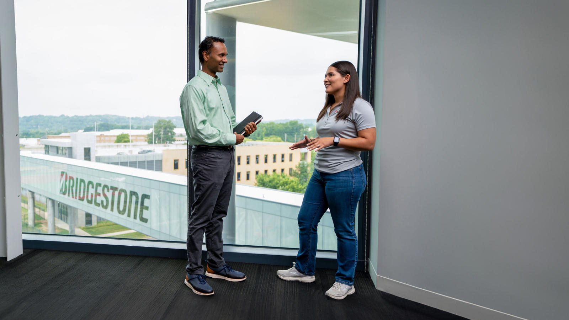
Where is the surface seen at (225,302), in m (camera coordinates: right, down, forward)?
(-0.35, 0.86, 2.02)

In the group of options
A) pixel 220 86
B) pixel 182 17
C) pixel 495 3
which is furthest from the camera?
pixel 182 17

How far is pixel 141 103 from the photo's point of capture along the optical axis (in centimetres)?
279

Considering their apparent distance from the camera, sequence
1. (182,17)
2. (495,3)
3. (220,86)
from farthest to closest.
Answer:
(182,17) → (220,86) → (495,3)

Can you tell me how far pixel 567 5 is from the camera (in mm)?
1607

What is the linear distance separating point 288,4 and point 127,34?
1.34m

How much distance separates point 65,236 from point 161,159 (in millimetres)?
1121

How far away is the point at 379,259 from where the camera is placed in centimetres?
228

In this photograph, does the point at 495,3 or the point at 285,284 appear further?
the point at 285,284

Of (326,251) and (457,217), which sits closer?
(457,217)

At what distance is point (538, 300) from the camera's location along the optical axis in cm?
172

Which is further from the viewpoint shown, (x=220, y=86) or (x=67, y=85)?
(x=67, y=85)

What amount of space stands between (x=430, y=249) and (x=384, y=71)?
46.0 inches

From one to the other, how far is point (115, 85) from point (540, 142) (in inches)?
117

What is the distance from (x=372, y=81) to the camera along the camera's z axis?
8.03ft

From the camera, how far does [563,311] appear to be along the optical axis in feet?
5.41

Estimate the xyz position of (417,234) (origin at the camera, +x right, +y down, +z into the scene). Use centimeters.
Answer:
(85, 47, 213)

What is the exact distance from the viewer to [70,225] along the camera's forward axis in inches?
118

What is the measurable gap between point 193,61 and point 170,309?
5.87 feet

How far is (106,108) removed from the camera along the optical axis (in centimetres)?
283

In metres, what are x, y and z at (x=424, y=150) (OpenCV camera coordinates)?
(0.87, -0.06, 2.08)

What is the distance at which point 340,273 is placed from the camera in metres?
2.17

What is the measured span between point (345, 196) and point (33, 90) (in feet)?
9.11
